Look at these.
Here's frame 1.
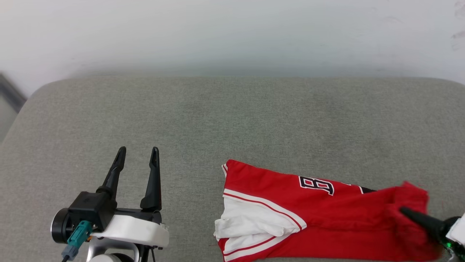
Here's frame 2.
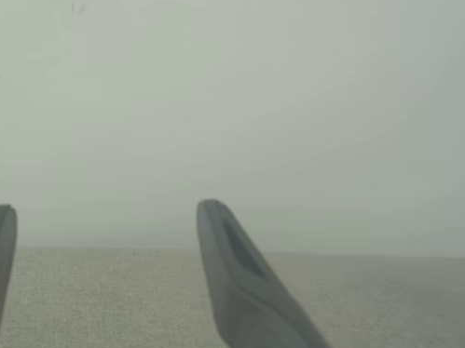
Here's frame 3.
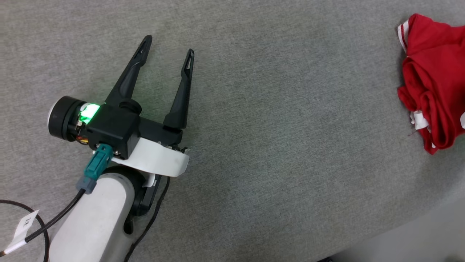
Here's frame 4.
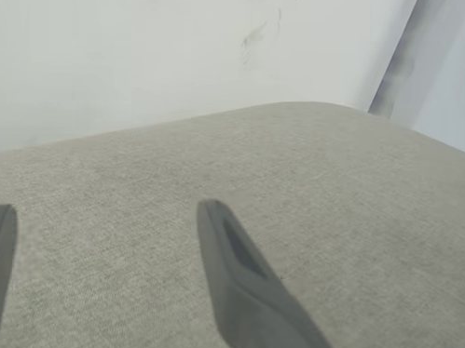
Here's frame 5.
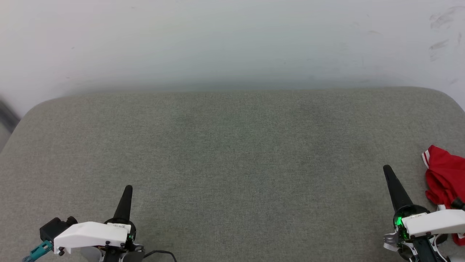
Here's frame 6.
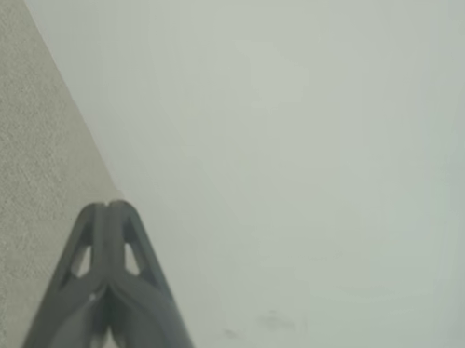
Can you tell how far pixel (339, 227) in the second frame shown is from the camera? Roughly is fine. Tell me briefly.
80 cm or so.
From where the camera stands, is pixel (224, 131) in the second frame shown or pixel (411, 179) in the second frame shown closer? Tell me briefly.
pixel (224, 131) in the second frame shown
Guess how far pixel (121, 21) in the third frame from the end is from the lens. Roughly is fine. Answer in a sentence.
It's about 52 cm away.
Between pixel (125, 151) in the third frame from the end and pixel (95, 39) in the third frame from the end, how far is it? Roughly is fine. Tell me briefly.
Just about 24 cm.
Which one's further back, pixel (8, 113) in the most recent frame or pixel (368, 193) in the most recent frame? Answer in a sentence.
That's pixel (368, 193) in the most recent frame.
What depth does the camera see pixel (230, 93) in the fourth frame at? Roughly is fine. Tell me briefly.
Close to 73 cm.
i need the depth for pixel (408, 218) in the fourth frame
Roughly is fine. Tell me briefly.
About 32 cm.
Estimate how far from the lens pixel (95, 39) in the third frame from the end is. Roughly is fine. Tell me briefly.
Roughly 50 cm from the viewpoint.
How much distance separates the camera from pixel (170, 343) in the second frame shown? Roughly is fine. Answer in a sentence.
It's 37 cm away.
